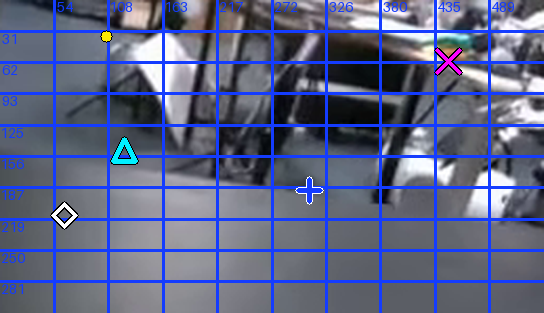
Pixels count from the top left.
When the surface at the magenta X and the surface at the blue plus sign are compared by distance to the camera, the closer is the surface at the magenta X.
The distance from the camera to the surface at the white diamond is 0.48 m.
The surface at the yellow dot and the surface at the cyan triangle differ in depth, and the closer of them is the surface at the cyan triangle.
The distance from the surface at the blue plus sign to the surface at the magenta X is 1.43 m.
